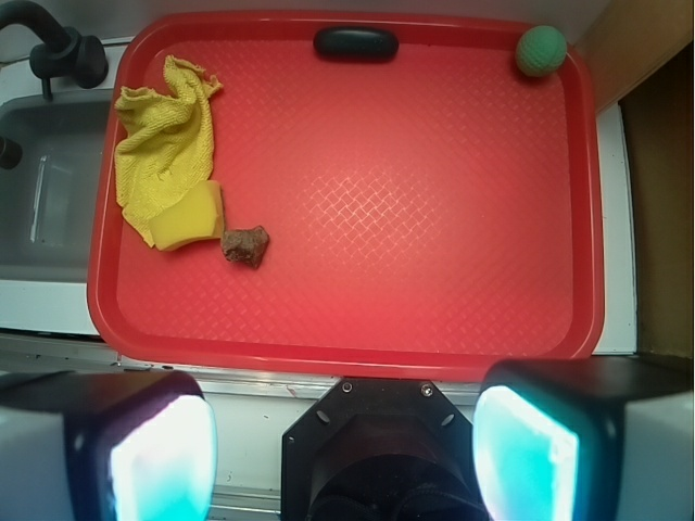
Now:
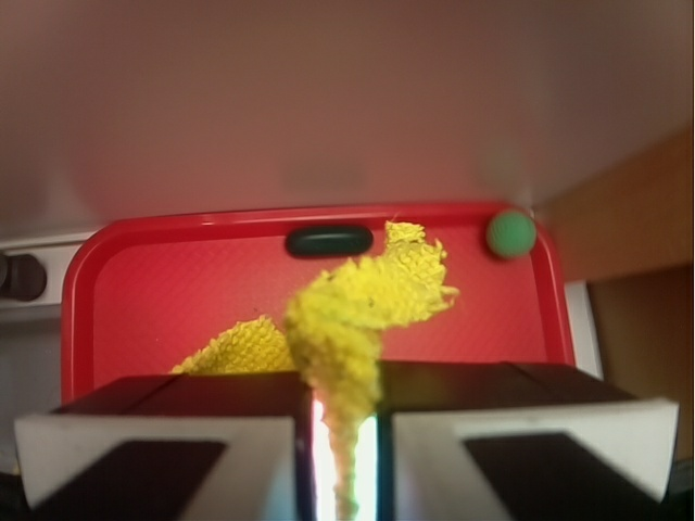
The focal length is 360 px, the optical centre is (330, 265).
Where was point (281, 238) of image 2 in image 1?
[312, 38]
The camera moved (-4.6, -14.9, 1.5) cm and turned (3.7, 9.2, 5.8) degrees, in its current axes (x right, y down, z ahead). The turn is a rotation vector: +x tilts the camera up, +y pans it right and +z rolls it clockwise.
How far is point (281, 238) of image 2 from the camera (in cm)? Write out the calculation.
Match in image 1: (312, 38)
Lens distortion: too large to triangulate
Estimated depth ~ 28.7 cm
